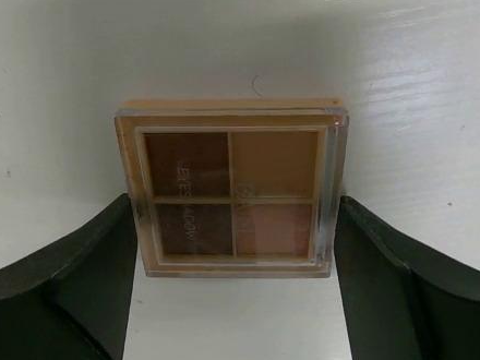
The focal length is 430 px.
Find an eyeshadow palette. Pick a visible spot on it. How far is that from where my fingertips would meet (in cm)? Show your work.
Where the fingertips would meet: at (237, 204), depth ≈ 14.9 cm
Eyeshadow palette: at (234, 180), depth ≈ 13.7 cm
Forward = object depth − fingertip depth = 13.7 − 14.9 = -1.2 cm
Right of the fingertips ≈ -0.1 cm
Down from the fingertips ≈ -0.9 cm
Straight-line distance = √(forward² + right² + down²) = √((-1.2)² + (-0.1)² + (-0.9)²) = 1.5 cm
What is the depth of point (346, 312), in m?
0.127
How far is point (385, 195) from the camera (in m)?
0.147
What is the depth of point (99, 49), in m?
0.123
